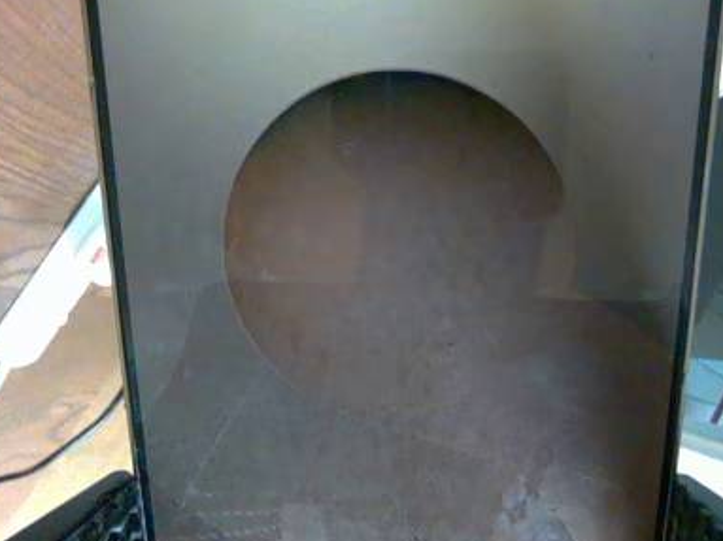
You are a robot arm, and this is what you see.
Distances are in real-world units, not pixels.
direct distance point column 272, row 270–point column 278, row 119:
0.02 m
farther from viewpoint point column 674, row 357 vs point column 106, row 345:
point column 106, row 345
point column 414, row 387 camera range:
0.08 m
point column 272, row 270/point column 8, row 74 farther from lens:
point column 8, row 74
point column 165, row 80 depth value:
0.08 m
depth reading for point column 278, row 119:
0.08 m
